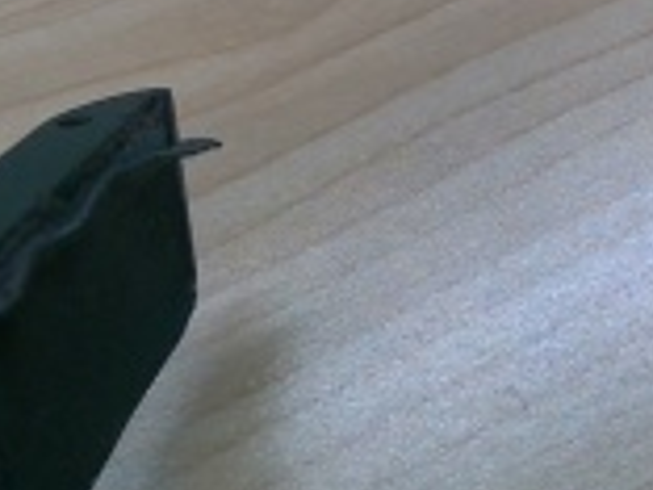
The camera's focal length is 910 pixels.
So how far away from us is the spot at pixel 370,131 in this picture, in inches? ~5.2 in.
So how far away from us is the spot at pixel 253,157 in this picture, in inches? ~5.2 in.
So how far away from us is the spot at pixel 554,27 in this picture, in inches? ~5.4 in.
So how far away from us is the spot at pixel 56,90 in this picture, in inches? ~5.6 in.
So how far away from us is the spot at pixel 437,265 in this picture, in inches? ~4.8 in.
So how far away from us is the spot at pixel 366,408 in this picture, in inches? ~4.5 in.
